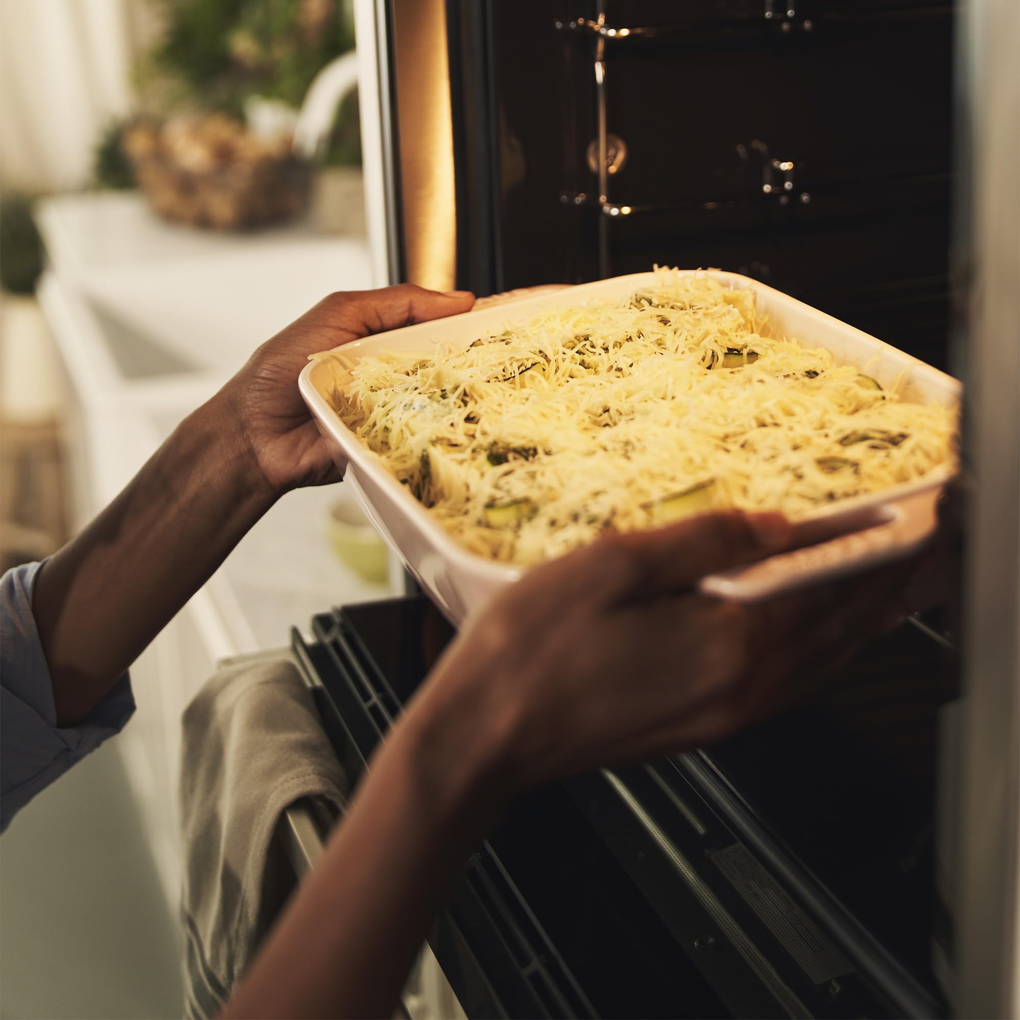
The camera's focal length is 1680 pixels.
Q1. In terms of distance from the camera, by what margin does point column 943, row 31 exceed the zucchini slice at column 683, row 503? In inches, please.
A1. 14.8 inches

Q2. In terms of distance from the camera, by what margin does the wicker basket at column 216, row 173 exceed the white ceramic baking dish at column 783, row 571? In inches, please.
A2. 78.3 inches

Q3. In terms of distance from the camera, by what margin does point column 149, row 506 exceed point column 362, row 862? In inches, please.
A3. 12.3 inches

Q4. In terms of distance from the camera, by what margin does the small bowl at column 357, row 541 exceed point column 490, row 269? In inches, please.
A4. 19.2 inches

